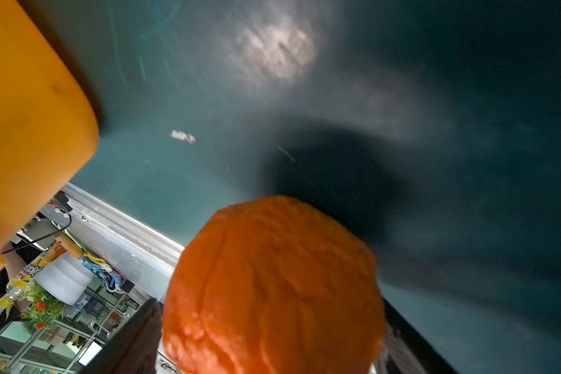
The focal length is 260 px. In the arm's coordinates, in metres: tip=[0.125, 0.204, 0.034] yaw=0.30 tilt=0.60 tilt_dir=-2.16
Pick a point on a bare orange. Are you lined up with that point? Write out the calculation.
Bare orange: at (272, 305)
Going straight down, the gripper lands at: (296, 238)
Offset right in the image: about 0.005 m (measured in the arm's xy plane; from this camera angle, the point appears left of the landing spot)
Offset up in the image: about 0.038 m (measured in the arm's xy plane; from this camera angle, the point appears below the landing spot)
Image right, in the arm's axes = (cos(yaw), sin(yaw)) = (cos(0.30), sin(0.30)) = (0.955, 0.296)
Image up, in the arm's axes = (-sin(yaw), cos(yaw)) = (-0.296, 0.955)
Move = offset right * image right + offset up * image up = 0.005 * (0.955, 0.296) + 0.038 * (-0.296, 0.955) = (-0.006, 0.038) m
New position = tip + move = (0.125, 0.204) + (-0.006, 0.038) = (0.119, 0.242) m
Distance to move = sqrt((-0.006)^2 + 0.038^2) = 0.038 m
Lined up (within 0.02 m)? 0.038 >= 0.02, so no
